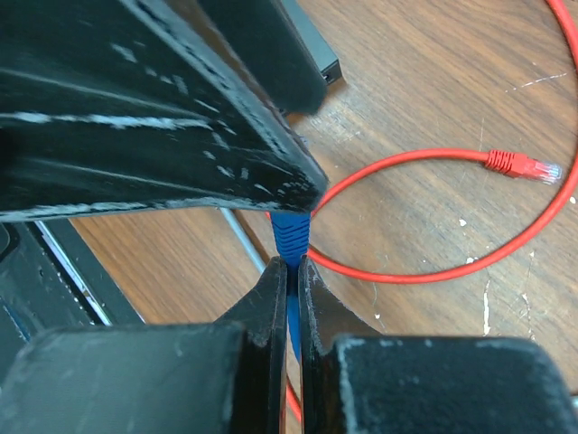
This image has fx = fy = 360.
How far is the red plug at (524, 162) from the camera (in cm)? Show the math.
Actual span ≈ 1.4 cm
Edge pixels: (522, 176), (526, 155)
Span in pixels = √((526 − 522)² + (176 − 155)²) = 21 px
Depth = focal length × actual span ÷ span in pixels = 360 × 1.4 ÷ 21 = 24.0 cm
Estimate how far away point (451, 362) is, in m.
0.032
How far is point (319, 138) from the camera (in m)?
0.269
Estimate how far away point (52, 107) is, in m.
0.062
